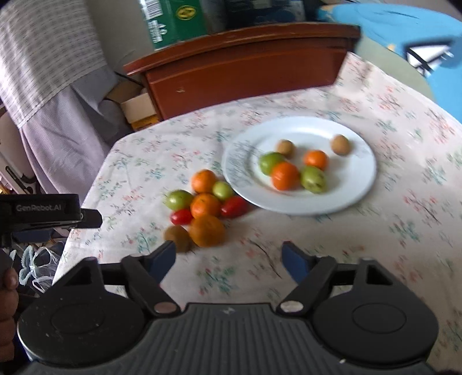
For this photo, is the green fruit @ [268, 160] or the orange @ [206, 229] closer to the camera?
the orange
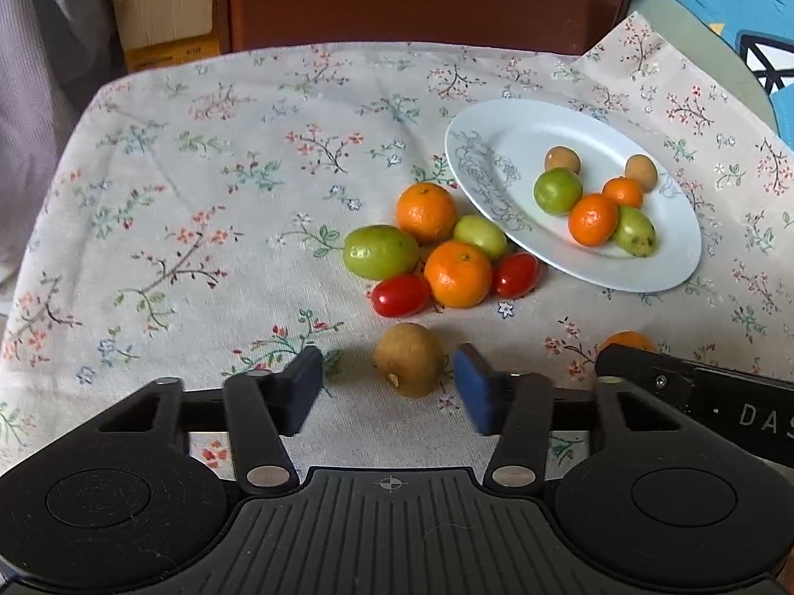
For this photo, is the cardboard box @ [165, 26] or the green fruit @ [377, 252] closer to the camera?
the green fruit
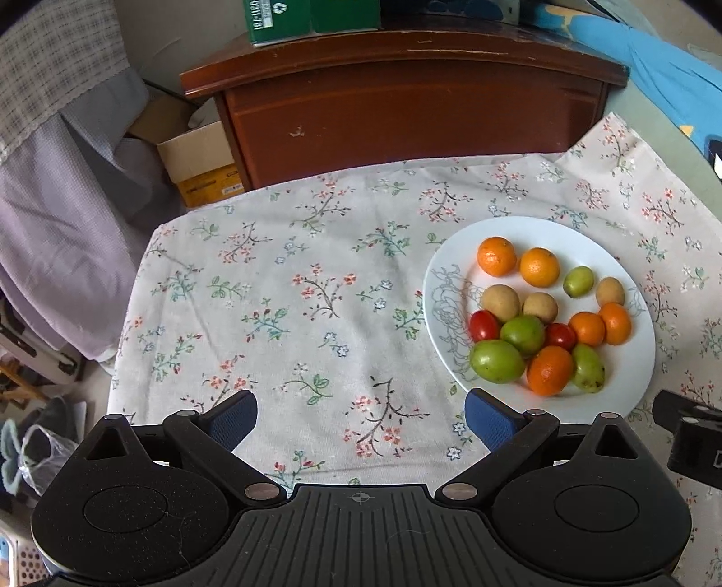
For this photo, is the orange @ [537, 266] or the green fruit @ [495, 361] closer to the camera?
the green fruit
